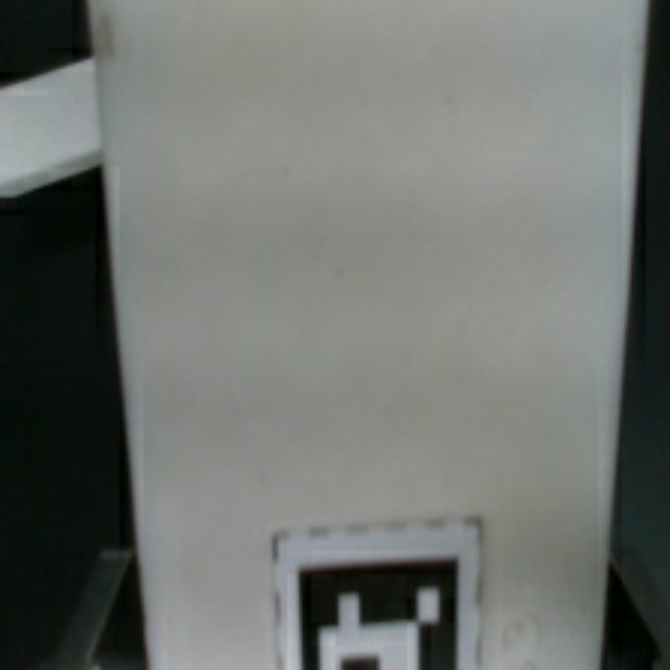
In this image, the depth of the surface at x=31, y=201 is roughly 216 millimetres.
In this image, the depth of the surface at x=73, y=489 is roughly 230 millimetres.
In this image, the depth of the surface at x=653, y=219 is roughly 248 millimetres.
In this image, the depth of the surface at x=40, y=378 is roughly 223 millimetres.
